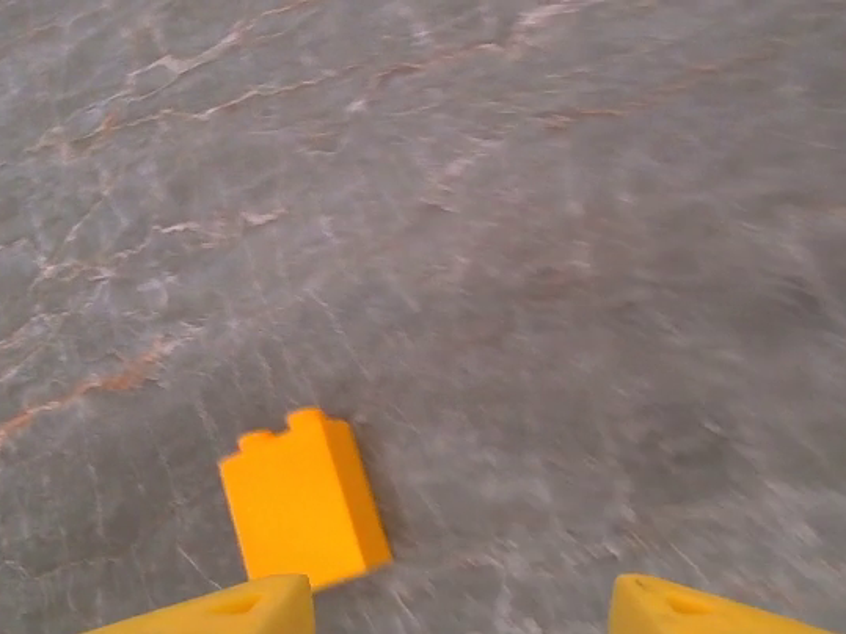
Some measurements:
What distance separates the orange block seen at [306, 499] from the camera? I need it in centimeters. 14.8 centimeters
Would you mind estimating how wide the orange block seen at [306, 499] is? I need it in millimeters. 35 millimeters
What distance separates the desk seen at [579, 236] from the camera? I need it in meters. 0.151 meters
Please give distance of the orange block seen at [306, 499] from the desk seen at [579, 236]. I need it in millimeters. 93 millimeters
